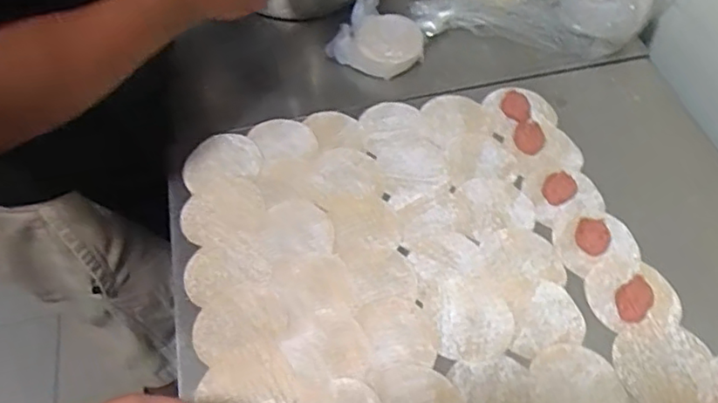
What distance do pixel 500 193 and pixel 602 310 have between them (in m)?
0.159

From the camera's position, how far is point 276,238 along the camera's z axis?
0.630m

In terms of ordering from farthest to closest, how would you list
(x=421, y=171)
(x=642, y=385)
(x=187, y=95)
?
(x=187, y=95) → (x=421, y=171) → (x=642, y=385)

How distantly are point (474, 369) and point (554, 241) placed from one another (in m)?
0.162

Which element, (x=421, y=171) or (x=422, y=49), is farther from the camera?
(x=422, y=49)

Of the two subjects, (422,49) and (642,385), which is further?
(422,49)

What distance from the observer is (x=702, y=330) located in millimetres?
678

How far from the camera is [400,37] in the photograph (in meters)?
0.747

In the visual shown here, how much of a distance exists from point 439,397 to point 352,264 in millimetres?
152

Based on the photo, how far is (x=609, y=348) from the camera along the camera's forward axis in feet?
1.808

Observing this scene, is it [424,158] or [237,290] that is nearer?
[237,290]

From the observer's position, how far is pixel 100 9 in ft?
1.655

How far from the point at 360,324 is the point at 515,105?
0.321m

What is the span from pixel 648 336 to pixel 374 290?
256mm

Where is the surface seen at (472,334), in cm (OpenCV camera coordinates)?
(10.5, 12.3, 56.5)

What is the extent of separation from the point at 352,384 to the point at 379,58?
1.295 feet

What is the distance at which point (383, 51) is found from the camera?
744mm

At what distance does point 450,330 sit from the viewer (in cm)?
56.8

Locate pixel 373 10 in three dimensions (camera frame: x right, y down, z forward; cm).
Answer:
(2.0, -26.0, 82.5)

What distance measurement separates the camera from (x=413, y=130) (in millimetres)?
708

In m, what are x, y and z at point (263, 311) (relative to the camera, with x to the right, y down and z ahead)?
(-0.090, 0.104, 0.582)

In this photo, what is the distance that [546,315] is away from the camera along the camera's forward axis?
0.574 m

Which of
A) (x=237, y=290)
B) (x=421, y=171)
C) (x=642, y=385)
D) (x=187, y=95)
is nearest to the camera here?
(x=642, y=385)
